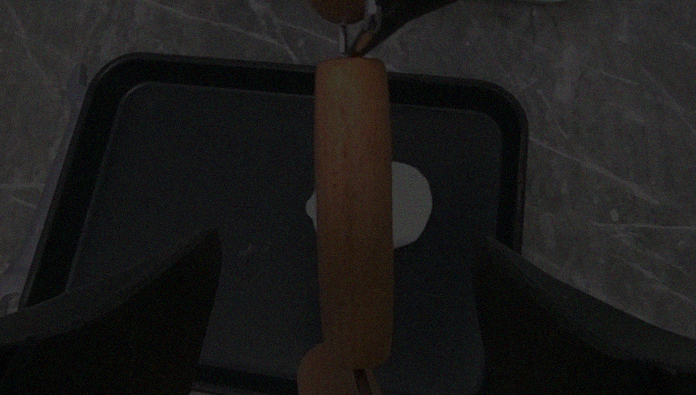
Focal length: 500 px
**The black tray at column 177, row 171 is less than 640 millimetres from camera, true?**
yes

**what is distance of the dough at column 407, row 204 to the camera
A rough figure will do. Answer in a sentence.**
The camera is separated from the dough at column 407, row 204 by 360 millimetres.

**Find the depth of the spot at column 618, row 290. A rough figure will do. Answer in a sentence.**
From where the picture was taken, the spot at column 618, row 290 is about 336 millimetres away.

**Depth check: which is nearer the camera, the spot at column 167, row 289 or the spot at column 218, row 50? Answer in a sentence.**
Of the spot at column 167, row 289 and the spot at column 218, row 50, the one in front from the camera's view is the spot at column 167, row 289.

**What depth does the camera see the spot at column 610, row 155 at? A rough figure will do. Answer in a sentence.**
From where the picture was taken, the spot at column 610, row 155 is about 360 millimetres away.

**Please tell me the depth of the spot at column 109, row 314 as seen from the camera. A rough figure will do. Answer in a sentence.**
From the lens, the spot at column 109, row 314 is about 87 millimetres away.

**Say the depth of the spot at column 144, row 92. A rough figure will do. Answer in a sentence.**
Looking through the camera, the spot at column 144, row 92 is about 425 millimetres away.

